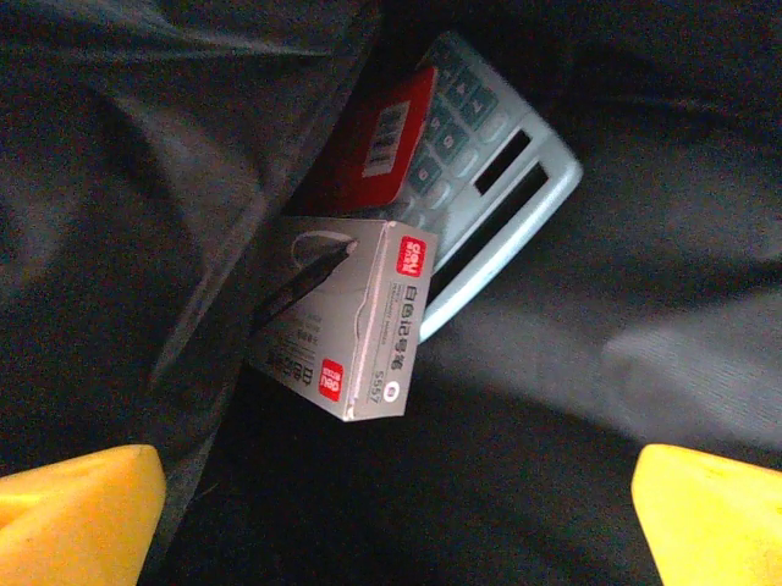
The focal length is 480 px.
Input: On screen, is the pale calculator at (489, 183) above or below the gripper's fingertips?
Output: above
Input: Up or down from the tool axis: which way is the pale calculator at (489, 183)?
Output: up
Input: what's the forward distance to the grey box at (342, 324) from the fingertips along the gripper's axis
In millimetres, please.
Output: 90 millimetres
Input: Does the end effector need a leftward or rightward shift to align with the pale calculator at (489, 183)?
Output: right
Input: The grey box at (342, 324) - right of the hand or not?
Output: no
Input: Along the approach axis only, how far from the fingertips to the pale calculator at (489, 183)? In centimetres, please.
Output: 10.6 centimetres
